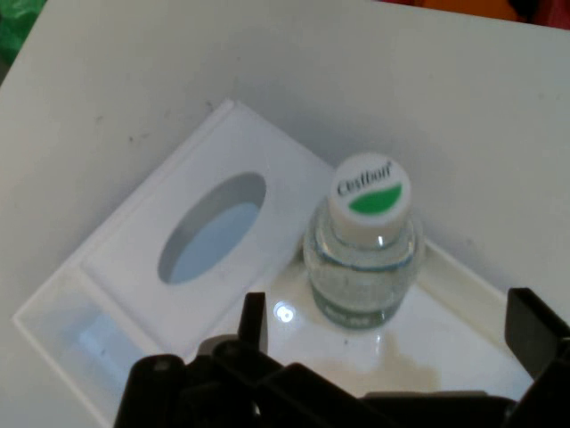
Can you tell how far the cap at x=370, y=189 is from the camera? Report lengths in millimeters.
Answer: It's 209mm away.
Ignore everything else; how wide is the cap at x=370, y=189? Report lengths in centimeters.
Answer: The cap at x=370, y=189: about 3.1cm.
